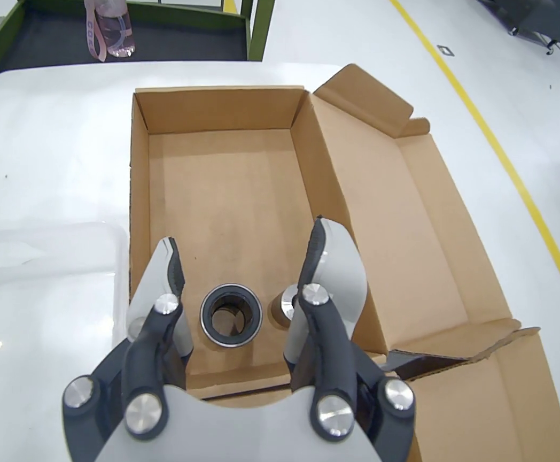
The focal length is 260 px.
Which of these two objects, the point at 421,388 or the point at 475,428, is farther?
the point at 475,428

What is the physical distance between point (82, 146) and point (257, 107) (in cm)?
23.7

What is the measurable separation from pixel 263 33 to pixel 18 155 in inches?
17.56

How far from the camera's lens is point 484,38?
85.59 inches

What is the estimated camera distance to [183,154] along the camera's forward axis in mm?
332

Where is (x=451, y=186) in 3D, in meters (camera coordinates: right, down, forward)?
(0.273, -0.072, 0.428)

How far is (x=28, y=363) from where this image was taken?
0.690 ft

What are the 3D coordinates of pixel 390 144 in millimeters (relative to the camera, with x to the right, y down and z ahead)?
(178, -141, 431)

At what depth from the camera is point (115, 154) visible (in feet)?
1.034

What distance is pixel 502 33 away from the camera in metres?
2.349

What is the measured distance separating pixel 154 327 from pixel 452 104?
2033mm

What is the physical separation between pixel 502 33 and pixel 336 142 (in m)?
3.347

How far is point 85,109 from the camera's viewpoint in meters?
0.330

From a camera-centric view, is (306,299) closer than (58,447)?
Yes

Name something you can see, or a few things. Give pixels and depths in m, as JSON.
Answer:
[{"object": "green cart", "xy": [185, 43], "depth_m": 0.681}, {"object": "pink bottle", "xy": [105, 25], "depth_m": 0.561}]

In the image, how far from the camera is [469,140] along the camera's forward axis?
58.83 inches

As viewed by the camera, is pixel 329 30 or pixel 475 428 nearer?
pixel 475 428

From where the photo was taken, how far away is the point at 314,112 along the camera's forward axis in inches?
12.60
